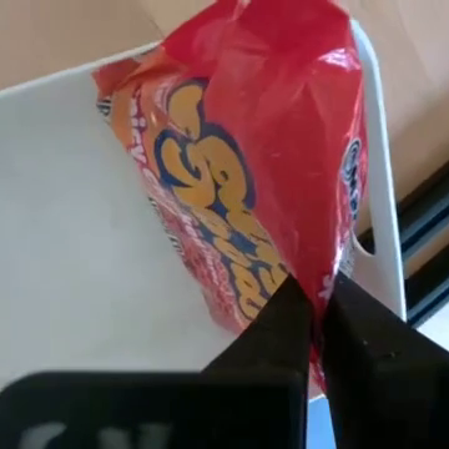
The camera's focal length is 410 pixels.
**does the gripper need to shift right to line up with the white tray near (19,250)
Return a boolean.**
false

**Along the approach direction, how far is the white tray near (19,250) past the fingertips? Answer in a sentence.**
Moving straight along its axis, the tool tip reaches the level of the white tray near (19,250) after 0.07m.

